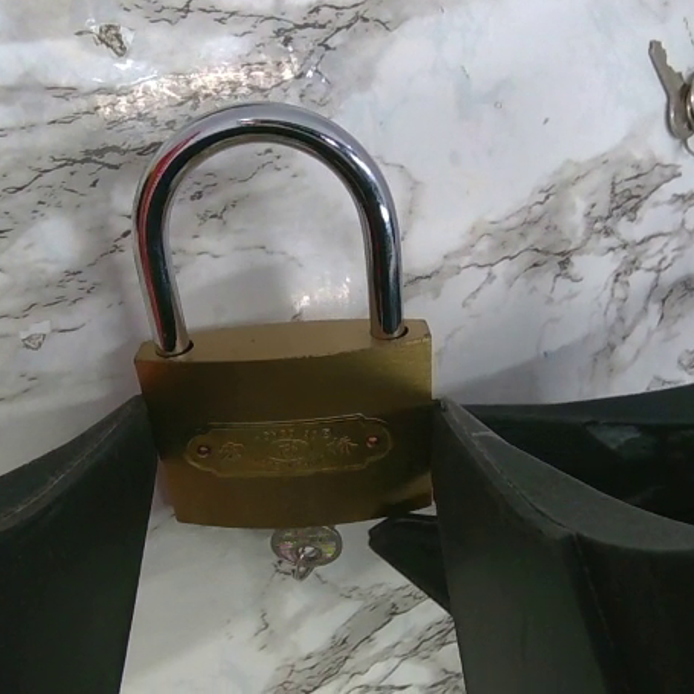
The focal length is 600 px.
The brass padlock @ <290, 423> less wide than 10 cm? Yep
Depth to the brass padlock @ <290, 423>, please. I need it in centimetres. 13.6 cm
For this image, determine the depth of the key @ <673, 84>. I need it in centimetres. 21.5 cm
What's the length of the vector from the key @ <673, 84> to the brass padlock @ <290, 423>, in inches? 7.5 in
